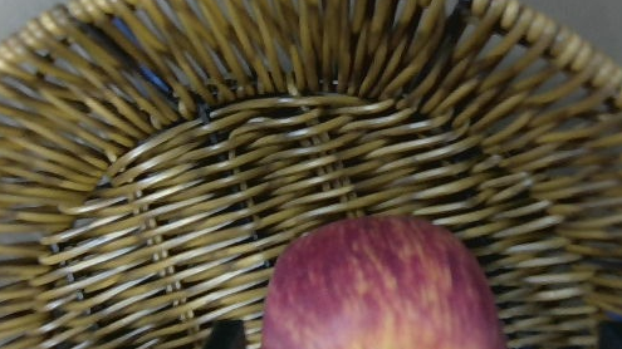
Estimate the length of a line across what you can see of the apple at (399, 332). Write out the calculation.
Actual size ≈ 5.5 cm
Opposite edges: (263, 332), (501, 332)
Size in pixels = 501 − 263 = 238 px
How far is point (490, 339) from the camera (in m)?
0.130
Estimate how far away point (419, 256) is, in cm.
12.9
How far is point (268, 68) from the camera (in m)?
0.169
